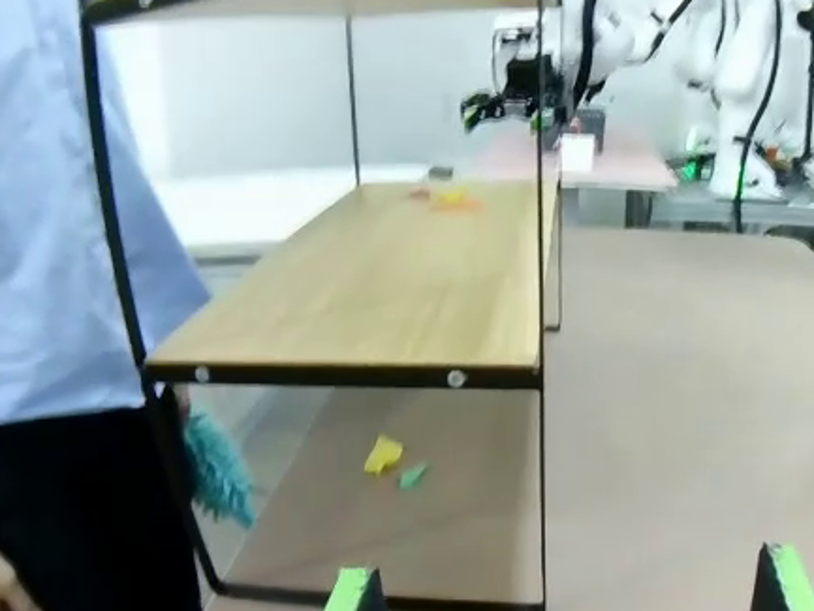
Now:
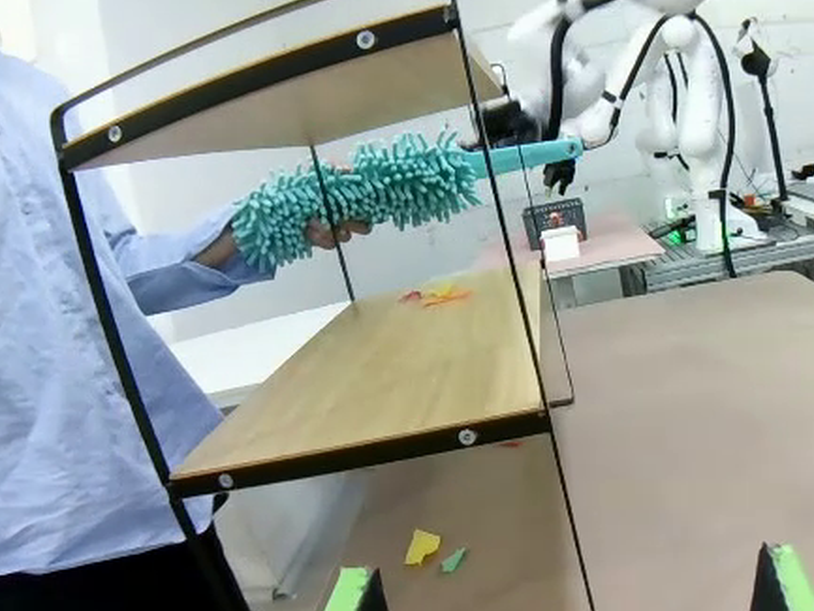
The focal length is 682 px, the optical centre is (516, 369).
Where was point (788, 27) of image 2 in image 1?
out of view
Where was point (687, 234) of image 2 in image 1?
[702, 171]
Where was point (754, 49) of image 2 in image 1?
[812, 8]
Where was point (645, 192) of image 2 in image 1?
[670, 117]
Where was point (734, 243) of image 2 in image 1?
[747, 193]
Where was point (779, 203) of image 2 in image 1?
[800, 163]
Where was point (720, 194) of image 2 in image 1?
[745, 141]
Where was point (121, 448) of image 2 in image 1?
[97, 303]
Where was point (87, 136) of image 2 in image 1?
out of view
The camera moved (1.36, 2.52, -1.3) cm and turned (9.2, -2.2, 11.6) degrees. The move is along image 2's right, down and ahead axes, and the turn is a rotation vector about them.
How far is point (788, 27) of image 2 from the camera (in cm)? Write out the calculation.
In image 1: out of view, so can't triangulate
Depth by eye: about 307.8 cm
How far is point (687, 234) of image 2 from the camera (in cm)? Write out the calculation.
In image 1: (702, 171)
Lens distortion: too large to triangulate
Depth by eye: about 231.0 cm
